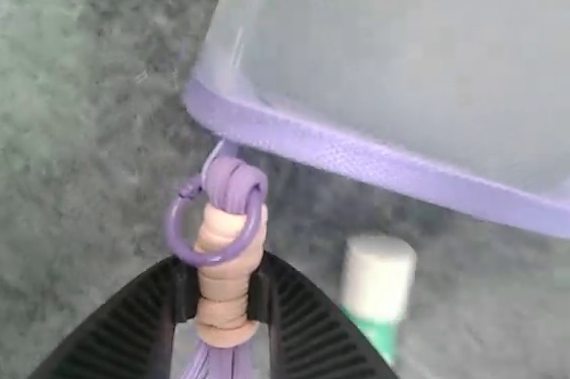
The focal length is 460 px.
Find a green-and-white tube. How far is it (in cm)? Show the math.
Location: (376, 291)
Edges: (341, 292), (408, 303)
Apparent size = √((408 − 341)² + (303 − 292)²) = 68 px
Actual size ≈ 2.0 cm
Depth = focal length × actual size / apparent size = 460 × 2.0 / 68 = 13.5 cm
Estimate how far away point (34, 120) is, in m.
0.134
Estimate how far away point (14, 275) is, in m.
0.152
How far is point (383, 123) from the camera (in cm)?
13.6
